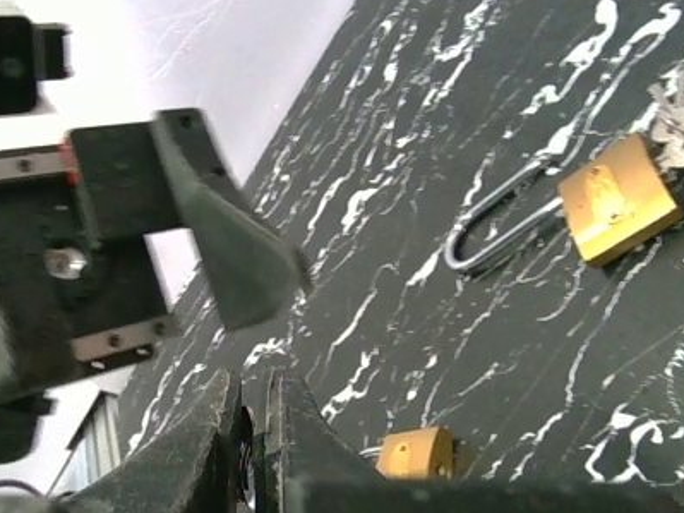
Depth comparison of the spot at (592,376) and the spot at (594,69): the farther is the spot at (594,69).
The range from the camera to the spot at (518,59) is 18.2 in.
Relative to the spot at (633,421), the spot at (426,472) is further back by 1.9 in.
The camera is separated from the spot at (647,407) by 10.9 in.
The distance from the camera to the spot at (654,241) comes out to 12.4 in.
The distance of the spot at (518,59) from the spot at (647,407) is about 10.5 in.
Measured point to point, the spot at (654,241) and the spot at (592,376) are 2.6 in apart.
